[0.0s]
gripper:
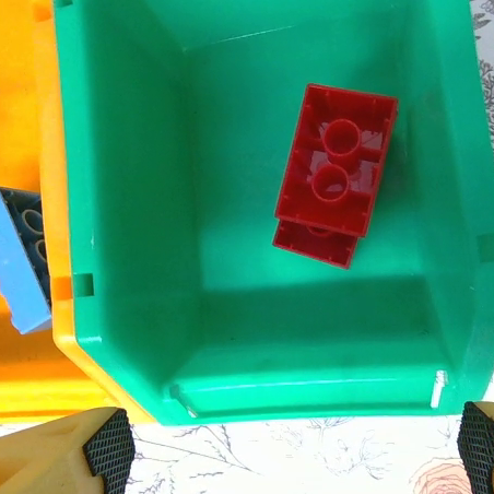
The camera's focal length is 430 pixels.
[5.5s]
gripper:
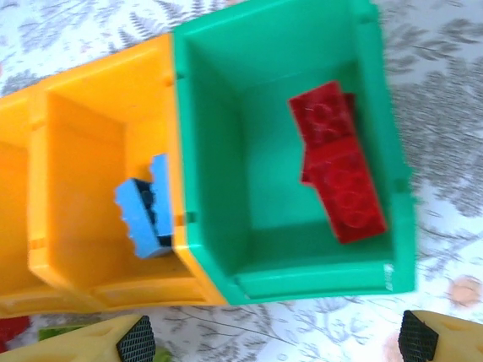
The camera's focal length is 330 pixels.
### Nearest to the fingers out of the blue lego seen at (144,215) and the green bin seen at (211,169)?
The green bin.

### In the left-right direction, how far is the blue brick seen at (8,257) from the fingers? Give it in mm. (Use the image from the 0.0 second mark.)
123 millimetres left.

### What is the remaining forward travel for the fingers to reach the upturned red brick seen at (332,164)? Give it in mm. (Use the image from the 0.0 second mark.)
73 millimetres.

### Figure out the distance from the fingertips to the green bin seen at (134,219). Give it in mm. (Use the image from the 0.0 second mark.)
90 millimetres.

